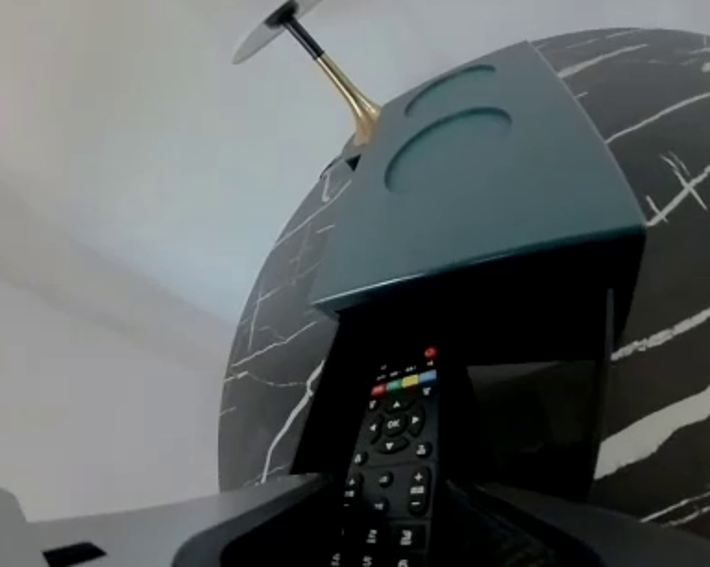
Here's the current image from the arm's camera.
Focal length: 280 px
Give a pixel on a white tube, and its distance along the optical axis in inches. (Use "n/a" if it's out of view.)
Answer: n/a
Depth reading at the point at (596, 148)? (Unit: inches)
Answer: 3.3
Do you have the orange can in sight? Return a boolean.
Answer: False
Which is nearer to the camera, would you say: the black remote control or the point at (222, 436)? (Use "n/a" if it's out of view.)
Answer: black remote control
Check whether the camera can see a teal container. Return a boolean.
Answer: True
